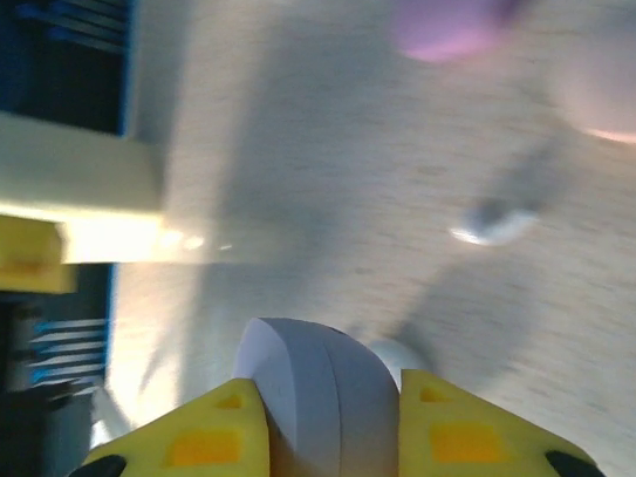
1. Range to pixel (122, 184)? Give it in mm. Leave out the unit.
507
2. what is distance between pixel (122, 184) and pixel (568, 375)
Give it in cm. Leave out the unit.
47.1
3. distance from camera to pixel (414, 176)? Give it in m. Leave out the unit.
0.232
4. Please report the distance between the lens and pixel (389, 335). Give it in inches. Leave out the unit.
9.5
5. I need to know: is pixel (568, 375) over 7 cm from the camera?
Yes.
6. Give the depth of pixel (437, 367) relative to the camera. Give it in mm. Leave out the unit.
215
